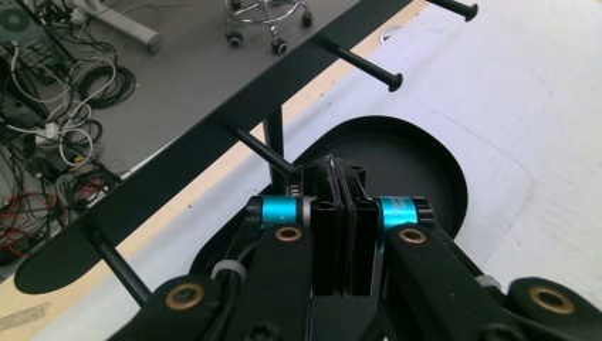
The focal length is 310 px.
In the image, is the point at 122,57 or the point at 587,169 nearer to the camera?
the point at 587,169

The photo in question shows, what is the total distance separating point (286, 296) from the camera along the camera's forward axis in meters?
0.05

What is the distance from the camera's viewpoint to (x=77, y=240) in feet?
0.35

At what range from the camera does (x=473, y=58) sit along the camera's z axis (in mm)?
397

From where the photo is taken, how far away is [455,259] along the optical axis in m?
0.06

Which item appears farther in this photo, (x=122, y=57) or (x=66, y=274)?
(x=122, y=57)

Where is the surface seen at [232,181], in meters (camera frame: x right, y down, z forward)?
(-0.072, 0.011, 0.324)

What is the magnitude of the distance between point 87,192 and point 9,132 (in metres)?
0.39

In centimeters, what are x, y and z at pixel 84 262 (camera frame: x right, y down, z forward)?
(-8.0, 3.4, 11.2)

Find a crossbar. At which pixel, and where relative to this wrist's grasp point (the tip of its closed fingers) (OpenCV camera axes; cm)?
[215, 135], offset (-4.5, -2.2, 1.4)

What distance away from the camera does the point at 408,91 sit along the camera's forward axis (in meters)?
0.37

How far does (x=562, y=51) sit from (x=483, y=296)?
500 millimetres

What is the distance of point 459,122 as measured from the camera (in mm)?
351

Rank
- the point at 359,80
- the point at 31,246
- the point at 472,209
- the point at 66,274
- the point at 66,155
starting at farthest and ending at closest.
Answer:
the point at 66,155
the point at 31,246
the point at 359,80
the point at 472,209
the point at 66,274

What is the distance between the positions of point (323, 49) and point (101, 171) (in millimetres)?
1157

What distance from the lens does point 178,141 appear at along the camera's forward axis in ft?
0.38

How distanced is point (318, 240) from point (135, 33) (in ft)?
5.04

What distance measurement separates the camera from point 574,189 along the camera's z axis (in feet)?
1.02
